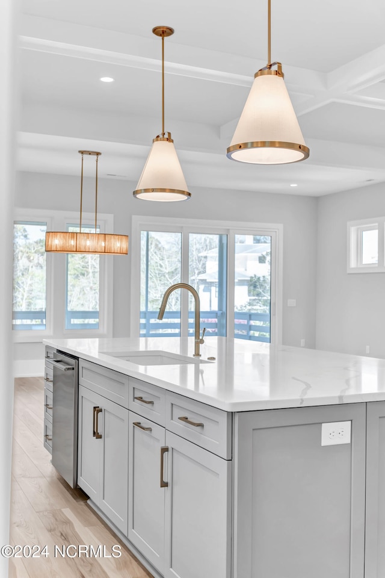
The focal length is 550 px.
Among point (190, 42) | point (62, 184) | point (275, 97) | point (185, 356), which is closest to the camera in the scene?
point (275, 97)

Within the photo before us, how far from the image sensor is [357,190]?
8094 millimetres

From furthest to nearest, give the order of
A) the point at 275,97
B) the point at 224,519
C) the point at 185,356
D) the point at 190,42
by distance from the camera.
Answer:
the point at 190,42
the point at 185,356
the point at 275,97
the point at 224,519

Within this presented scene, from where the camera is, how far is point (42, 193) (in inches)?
289

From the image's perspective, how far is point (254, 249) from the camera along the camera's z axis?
28.2 ft

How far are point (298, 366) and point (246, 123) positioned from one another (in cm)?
113

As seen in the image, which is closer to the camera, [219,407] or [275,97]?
[219,407]

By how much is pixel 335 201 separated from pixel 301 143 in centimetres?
674

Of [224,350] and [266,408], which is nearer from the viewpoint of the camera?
[266,408]

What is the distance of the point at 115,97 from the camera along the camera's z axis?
515cm

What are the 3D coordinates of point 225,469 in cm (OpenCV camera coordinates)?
(10, 58, 175)

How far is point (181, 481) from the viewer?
2.03 m

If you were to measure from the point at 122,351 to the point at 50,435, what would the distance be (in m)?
1.03

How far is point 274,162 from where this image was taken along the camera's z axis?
250 cm

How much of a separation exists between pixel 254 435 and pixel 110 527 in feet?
4.66

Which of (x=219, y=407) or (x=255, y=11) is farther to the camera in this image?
(x=255, y=11)

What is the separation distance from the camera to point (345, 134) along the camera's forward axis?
6254 mm

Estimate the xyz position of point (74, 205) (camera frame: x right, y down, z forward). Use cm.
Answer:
(-162, -114, 748)

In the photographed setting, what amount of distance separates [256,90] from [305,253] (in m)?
6.94

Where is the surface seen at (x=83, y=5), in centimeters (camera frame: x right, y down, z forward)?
(-70, -183, 352)

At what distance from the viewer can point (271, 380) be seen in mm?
2168

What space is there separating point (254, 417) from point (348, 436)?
1.29 ft

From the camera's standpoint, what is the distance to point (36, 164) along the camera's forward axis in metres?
6.77
